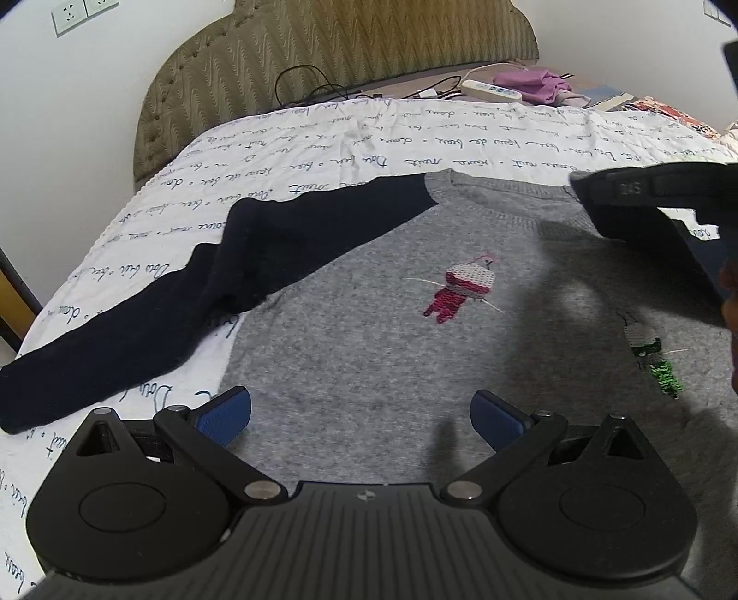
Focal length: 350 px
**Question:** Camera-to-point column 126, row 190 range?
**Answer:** 69.7 centimeters

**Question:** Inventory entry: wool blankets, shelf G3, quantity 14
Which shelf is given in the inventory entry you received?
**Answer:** The entry gives shelf G3.

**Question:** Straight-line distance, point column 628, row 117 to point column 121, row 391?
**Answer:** 99.3 centimeters

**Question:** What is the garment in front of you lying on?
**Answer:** It is lying on a white sheet printed with dark handwriting-style script.

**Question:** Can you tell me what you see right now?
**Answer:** I see a grey top with dark sleeves and small sequined figures spread out on a bed, with my gripper in the foreground and cables and cloth near the headboard.

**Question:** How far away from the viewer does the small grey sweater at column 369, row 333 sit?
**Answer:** 21.7 centimeters

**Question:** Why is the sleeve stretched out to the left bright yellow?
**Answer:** That sleeve isn't yellow; it is a very dark colour, close to black.

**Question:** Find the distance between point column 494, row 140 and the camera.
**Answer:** 42.4 centimeters

